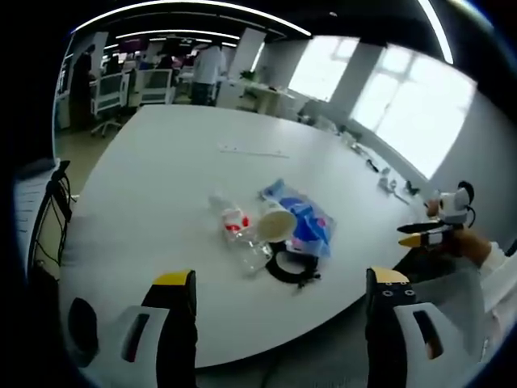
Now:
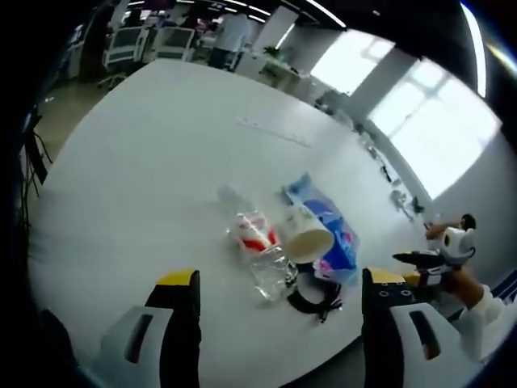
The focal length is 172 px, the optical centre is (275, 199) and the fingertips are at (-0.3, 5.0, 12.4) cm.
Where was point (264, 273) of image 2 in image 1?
[246, 253]
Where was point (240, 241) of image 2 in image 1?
[223, 228]
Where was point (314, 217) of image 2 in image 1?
[279, 206]
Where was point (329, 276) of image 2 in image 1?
[301, 249]
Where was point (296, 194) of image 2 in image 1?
[272, 195]
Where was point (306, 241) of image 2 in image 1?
[271, 222]
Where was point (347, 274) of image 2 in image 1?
[317, 245]
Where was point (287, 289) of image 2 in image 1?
[268, 264]
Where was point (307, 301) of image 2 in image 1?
[287, 272]
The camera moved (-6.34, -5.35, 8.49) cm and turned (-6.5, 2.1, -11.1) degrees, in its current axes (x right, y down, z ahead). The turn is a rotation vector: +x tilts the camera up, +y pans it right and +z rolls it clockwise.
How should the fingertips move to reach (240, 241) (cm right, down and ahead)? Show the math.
In image 1: (223, 228)
Lens distortion: small
Without the rotation = (223, 228) rotated by (6.5, -2.1, 11.1) degrees = (214, 197)
Shift in y = 197 - 241 = -44 px
Pixels from centre = 197 - 199 = -2 px
Depth = (focal length * move down - pixels from centre * move ahead) / shift = (172 * (-5.35) - (-2) * 8.49) / (-44) = (-920.2 - (-16.98)) / (-44) = -903.22 / (-44) = 20.5 cm
Right of the camera ~ -4.3 cm
Down from the camera ~ 5.1 cm
From the fingertips = (right, down, depth) - fingertips = (-4.3, 5.1, 20.5) - (-0.3, 5.0, 12.4) = (-4.0, 0.1, 8.1) cm
Between the fingers? no
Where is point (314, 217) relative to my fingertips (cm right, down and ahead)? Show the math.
In image 1: (279, 206)
Lens distortion: small
Without the rotation = (279, 206) rotated by (6.5, -2.1, 11.1) degrees = (273, 187)
Shift in x = 273 - 314 = -41 px
Pixels from centre = 273 - 275 = -2 px
Depth = (focal length * move right - pixels from centre * move ahead) / shift = (172 * (-6.34) - (-2) * 8.49) / (-41) = (-1090.48 - (-16.98)) / (-41) = -1073.5 / (-41) = 26.2 cm
Right of the camera ~ 6.1 cm
Down from the camera ~ 2.8 cm
From the fingertips = (right, down, depth) - fingertips = (6.1, 2.8, 26.2) - (-0.3, 5.0, 12.4) = (6.4, -2.2, 13.8) cm
Between the fingers? no
